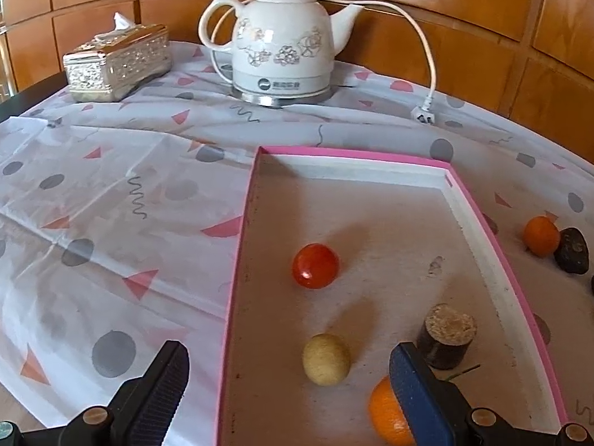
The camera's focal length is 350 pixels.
- Should I advise someone starting from the white electric kettle to search to the right in the image for the orange seen at <386, 416>?
- Yes
- Which direction, left or right, must x grow across the image so that the orange seen at <386, 416> gets a smaller x than the white electric kettle?
- Left
- Is it a mistake to try to cover the silver tissue box seen at <114, 62> with a cloth cut exactly to the outline of the red tomato seen at <314, 268>?
- Yes
- If this photo were converted to a disparity image with closer points shown lighter, which would be darker, the red tomato seen at <314, 268> or the white electric kettle?
- The white electric kettle
- Using a depth slice that isolates whichever of the red tomato seen at <314, 268> and the white electric kettle is nearer, would the slice contain the white electric kettle?
- No
